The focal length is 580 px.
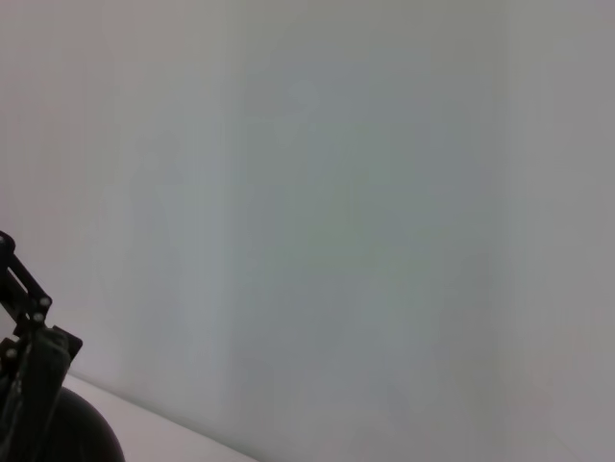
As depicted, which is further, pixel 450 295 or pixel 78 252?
pixel 78 252

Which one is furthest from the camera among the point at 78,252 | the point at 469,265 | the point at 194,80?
the point at 78,252

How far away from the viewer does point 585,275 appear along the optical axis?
32.1 centimetres

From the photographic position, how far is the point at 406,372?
0.400 meters

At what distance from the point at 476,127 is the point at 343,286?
148mm

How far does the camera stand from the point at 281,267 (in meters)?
0.463

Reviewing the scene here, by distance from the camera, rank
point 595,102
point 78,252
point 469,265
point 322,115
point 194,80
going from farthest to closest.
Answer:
point 78,252
point 194,80
point 322,115
point 469,265
point 595,102

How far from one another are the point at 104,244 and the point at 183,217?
0.450 feet

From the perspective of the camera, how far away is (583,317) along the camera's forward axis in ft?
1.065

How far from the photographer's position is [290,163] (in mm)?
445

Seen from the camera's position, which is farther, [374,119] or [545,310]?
[374,119]

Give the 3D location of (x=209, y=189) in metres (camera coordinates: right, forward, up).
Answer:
(-0.090, 0.506, 0.038)

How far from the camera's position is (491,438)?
36.7 centimetres

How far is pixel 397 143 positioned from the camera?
0.384 m

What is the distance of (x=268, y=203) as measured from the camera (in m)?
0.464

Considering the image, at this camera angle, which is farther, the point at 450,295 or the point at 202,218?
the point at 202,218

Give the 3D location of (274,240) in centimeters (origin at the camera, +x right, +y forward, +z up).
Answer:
(-3.2, 46.4, -0.6)

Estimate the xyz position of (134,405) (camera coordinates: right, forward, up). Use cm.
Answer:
(-18.9, 61.5, -18.1)

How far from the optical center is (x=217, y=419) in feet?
1.750

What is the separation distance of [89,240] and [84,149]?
0.319ft

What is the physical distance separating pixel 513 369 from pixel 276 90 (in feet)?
0.848

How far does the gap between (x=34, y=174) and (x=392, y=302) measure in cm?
50.1

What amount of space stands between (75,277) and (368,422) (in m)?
0.401
